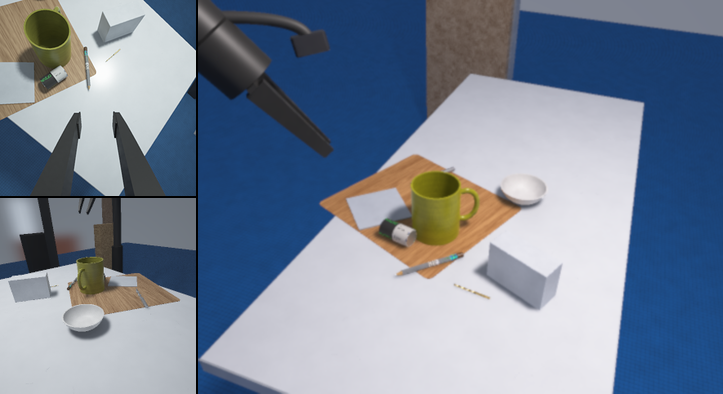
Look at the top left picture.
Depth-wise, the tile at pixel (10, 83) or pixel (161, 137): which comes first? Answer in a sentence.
That's the tile at pixel (10, 83).
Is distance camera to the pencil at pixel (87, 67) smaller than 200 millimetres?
Nope.
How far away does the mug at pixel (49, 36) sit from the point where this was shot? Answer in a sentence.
It's about 363 millimetres away.
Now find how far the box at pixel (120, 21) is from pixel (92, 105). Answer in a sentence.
It comes to 228 millimetres.
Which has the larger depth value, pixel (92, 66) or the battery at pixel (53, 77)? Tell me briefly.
Pixel (92, 66).
